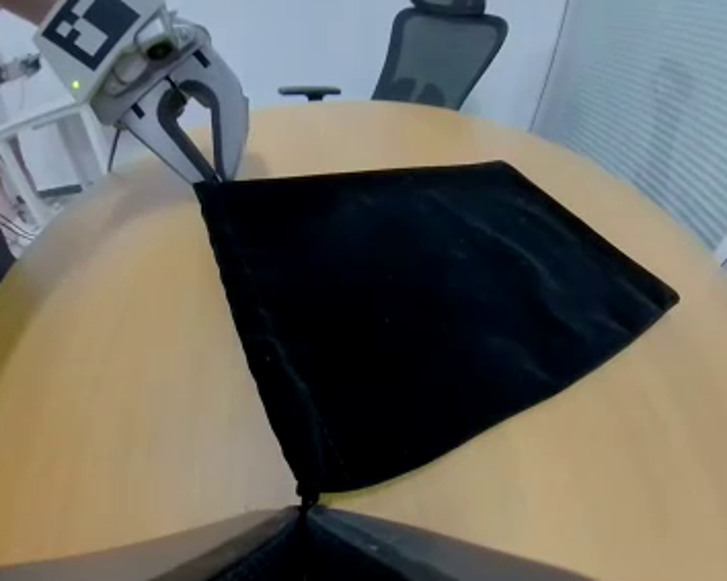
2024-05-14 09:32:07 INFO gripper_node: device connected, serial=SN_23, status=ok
Depth reading at the bag at <426, 306> in centimeters? Just the number. 18.0
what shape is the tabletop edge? It's curved, like a round or oval table.
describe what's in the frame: Two grippers hold adjacent corners of a flat black fabric bag on a wooden table, with an office chair and window blinds behind.
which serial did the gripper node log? The logged serial is SN_23.
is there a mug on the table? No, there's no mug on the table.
